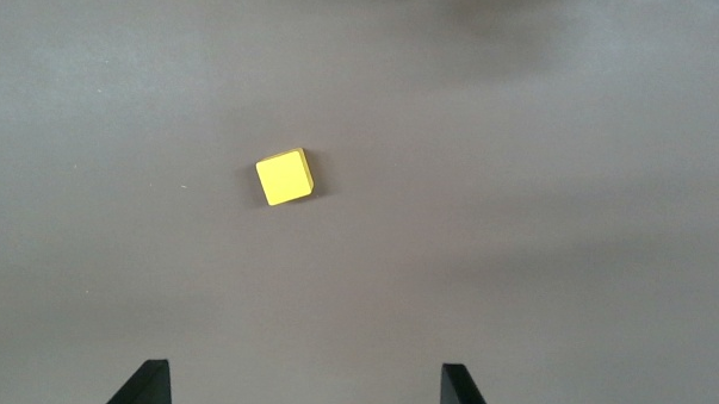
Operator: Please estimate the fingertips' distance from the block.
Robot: 13.7 in.
